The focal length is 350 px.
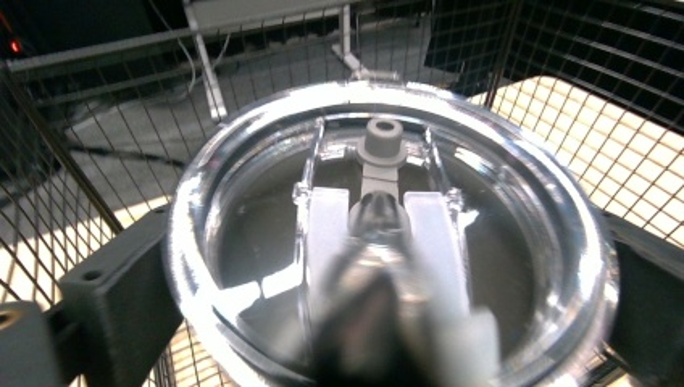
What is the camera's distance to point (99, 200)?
0.703 feet

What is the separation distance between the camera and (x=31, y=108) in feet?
0.549

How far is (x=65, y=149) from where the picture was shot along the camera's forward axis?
0.187 meters

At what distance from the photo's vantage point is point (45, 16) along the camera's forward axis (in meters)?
1.456

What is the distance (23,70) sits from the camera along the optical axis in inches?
6.39

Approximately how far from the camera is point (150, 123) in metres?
1.582
